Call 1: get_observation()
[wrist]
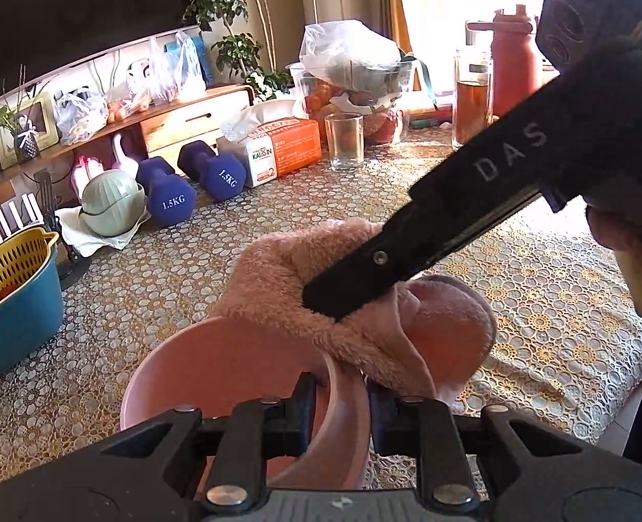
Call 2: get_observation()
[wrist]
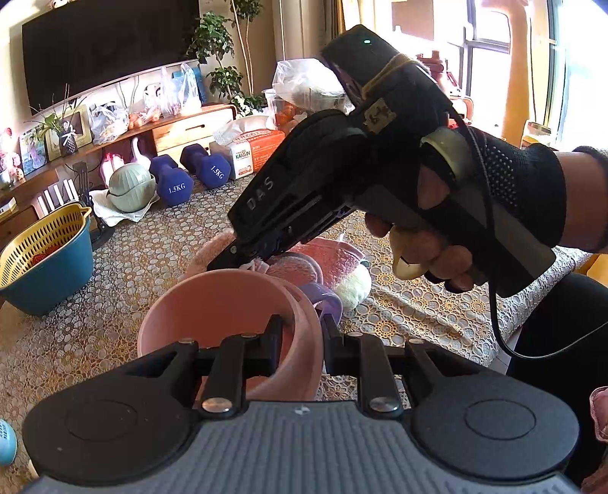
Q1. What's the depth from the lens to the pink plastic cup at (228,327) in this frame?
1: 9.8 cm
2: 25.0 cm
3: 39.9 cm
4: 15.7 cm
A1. 4

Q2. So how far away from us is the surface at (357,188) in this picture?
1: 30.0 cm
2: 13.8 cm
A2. 2

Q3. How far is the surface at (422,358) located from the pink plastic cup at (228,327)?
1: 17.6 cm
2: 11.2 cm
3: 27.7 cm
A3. 2

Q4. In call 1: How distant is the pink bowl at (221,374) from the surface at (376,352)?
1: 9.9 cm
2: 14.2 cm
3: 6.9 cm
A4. 3

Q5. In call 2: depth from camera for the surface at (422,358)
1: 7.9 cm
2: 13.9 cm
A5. 1

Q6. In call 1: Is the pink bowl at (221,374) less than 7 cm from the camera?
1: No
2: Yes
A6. 1

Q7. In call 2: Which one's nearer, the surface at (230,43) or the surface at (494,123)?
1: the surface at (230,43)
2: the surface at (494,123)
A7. 1

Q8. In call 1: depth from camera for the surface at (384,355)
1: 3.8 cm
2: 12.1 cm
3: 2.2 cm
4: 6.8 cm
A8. 2

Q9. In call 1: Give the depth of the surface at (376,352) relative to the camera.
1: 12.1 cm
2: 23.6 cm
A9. 1

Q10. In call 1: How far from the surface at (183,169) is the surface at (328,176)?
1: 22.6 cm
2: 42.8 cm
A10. 1

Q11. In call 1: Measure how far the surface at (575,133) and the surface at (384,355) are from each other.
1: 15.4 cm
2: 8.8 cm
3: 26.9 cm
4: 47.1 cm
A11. 2

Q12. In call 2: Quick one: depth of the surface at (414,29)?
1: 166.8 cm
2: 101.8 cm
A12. 1

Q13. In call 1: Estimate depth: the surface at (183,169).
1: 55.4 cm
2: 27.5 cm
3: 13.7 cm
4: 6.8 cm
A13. 1

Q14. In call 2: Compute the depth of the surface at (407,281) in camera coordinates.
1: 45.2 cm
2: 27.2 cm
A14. 2

